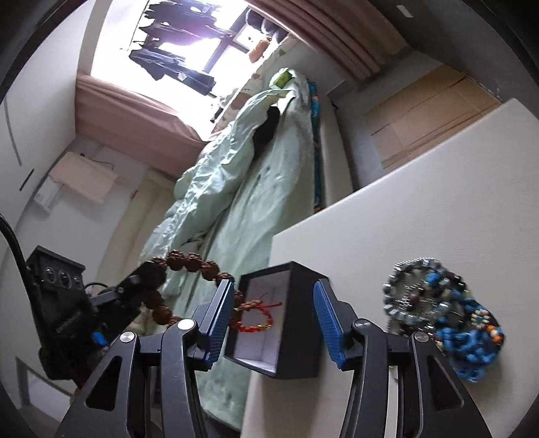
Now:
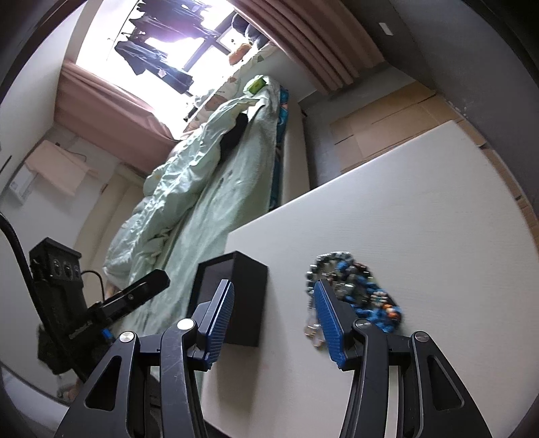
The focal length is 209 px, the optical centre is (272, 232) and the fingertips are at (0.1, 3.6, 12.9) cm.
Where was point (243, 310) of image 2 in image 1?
[298, 333]
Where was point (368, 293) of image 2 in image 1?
[467, 312]
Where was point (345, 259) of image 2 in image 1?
[436, 270]
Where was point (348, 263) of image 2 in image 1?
[440, 274]
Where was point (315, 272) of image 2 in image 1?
[394, 285]
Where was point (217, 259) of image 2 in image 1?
[266, 271]
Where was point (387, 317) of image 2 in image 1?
[491, 342]
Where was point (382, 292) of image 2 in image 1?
[484, 310]
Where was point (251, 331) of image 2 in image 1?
[309, 358]
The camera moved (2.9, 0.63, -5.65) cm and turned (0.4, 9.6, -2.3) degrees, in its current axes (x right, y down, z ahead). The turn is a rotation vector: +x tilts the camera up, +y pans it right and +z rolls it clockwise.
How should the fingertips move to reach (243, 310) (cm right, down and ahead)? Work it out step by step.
Same point in image 1: (298, 333)
Lens distortion: too large to triangulate
Depth by eye ≈ 23.3 cm
Right of the camera ≈ -3.5 cm
Down from the camera ≈ 9.2 cm
Offset = (right, down, depth) - fingertips = (-3.5, 9.2, 23.3) - (0.1, 3.6, 12.9) = (-3.6, 5.6, 10.4) cm
Between the fingers? no
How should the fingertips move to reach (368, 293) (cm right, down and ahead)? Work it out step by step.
Same point in image 1: (467, 312)
Lens distortion: too large to triangulate
Depth by eye ≈ 16.3 cm
Right of the camera ≈ 8.4 cm
Down from the camera ≈ 5.4 cm
Offset = (right, down, depth) - fingertips = (8.4, 5.4, 16.3) - (0.1, 3.6, 12.9) = (8.3, 1.8, 3.4) cm
Between the fingers? no
